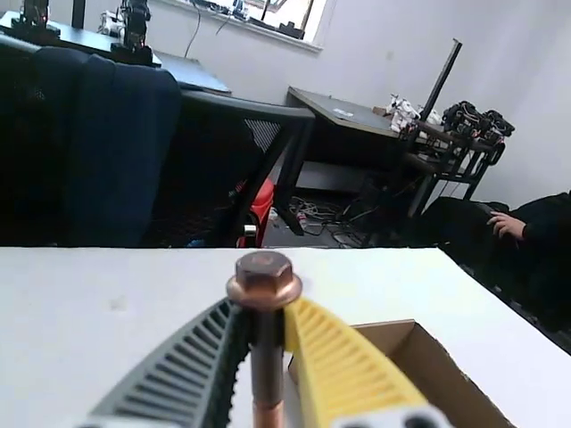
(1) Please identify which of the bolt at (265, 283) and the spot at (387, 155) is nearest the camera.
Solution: bolt at (265, 283)
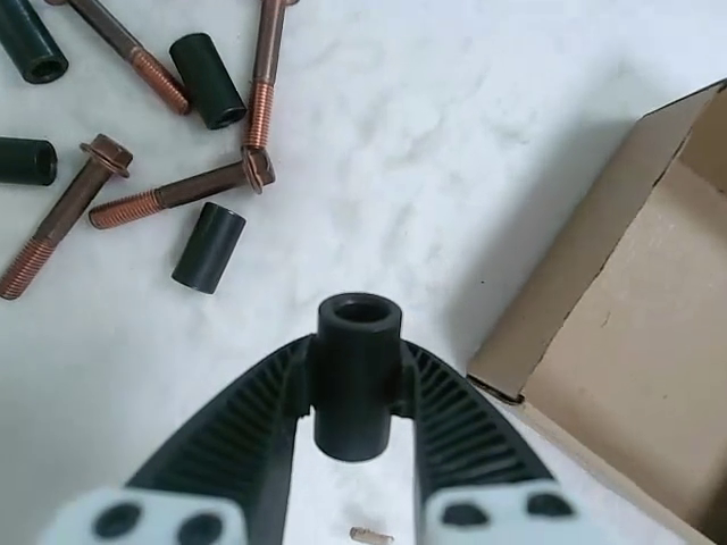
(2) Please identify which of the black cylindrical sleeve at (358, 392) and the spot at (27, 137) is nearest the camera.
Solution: black cylindrical sleeve at (358, 392)
